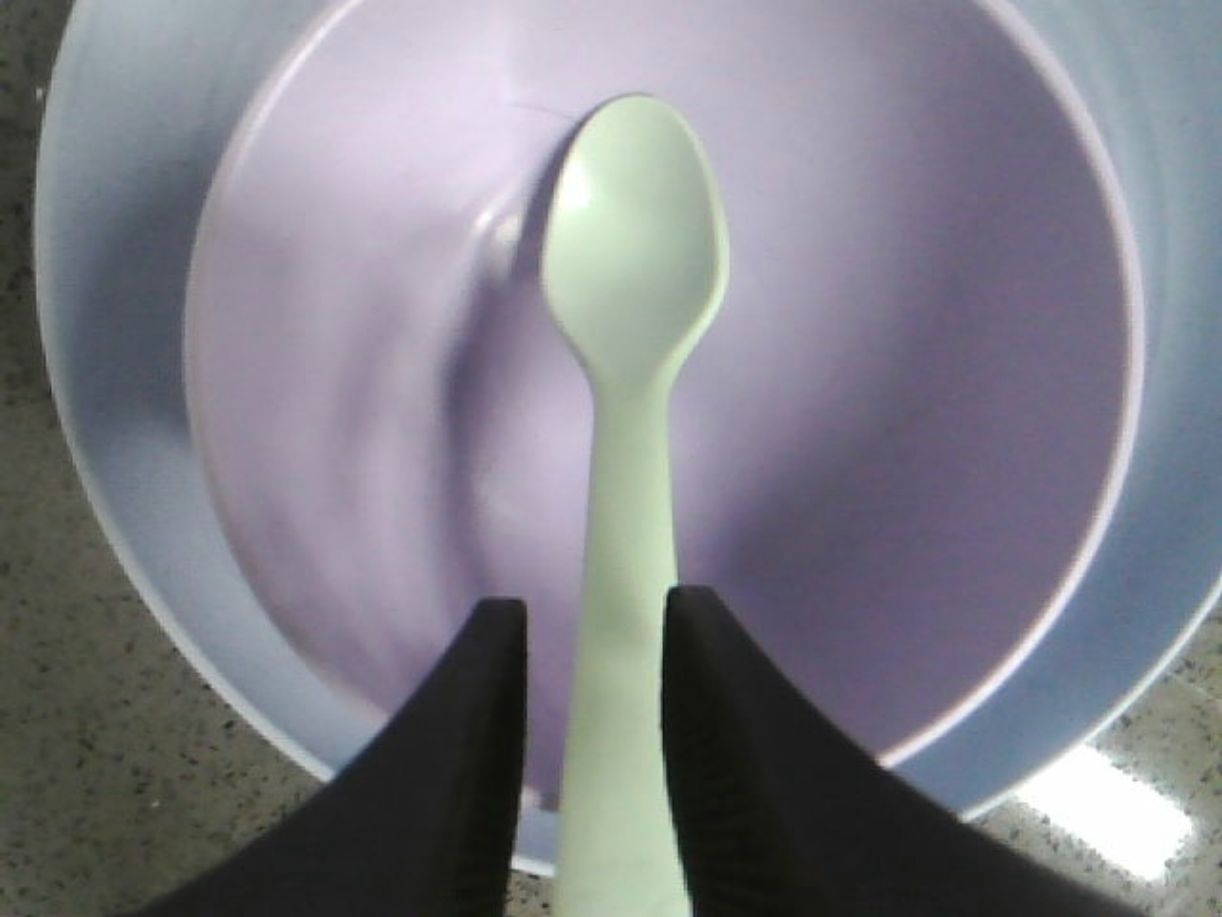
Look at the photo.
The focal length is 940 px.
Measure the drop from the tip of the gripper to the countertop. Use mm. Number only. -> 73
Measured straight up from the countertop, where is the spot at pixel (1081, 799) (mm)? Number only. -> 0
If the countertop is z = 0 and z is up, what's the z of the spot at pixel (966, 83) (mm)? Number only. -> 48
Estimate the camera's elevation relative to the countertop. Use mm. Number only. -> 190
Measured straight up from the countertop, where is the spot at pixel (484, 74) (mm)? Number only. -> 31
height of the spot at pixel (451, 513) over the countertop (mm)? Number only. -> 19
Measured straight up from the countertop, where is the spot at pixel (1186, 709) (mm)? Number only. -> 0
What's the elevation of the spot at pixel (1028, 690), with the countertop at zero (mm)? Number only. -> 16
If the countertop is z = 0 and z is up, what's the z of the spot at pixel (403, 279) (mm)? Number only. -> 20
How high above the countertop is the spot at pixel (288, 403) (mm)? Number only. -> 41
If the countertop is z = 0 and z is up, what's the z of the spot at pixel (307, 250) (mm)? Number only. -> 42
